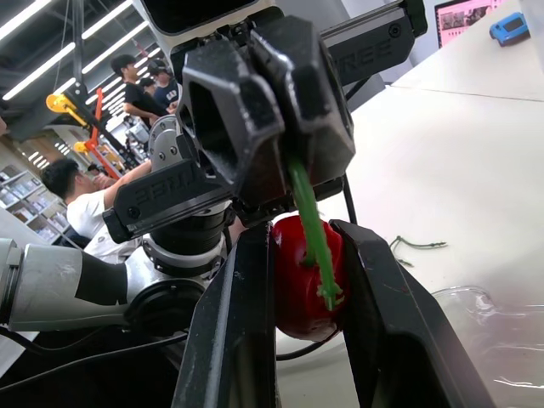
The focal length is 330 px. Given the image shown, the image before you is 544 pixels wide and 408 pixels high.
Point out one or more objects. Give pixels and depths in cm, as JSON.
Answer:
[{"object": "red cherry", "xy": [297, 280], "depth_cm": 7.2}]

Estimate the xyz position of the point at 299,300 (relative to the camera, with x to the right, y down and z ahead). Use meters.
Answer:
(0.006, 0.020, 0.071)

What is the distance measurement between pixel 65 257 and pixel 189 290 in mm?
101

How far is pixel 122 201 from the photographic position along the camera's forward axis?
190 millimetres

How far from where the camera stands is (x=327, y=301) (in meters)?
0.069

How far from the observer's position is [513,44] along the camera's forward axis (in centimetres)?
50.3

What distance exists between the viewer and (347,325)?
0.074 meters

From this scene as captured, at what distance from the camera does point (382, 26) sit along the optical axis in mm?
116

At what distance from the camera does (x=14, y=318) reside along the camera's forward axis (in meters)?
0.239

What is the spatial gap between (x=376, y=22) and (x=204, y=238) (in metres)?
0.184

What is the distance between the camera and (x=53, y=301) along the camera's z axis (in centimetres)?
24.9

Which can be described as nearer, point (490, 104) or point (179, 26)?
point (179, 26)

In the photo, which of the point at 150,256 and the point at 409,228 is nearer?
the point at 150,256

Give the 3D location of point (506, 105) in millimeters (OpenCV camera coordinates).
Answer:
(291, -122, 404)

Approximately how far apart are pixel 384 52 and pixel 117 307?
268mm

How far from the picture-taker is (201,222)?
0.778 ft

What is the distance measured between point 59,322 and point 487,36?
0.753 metres
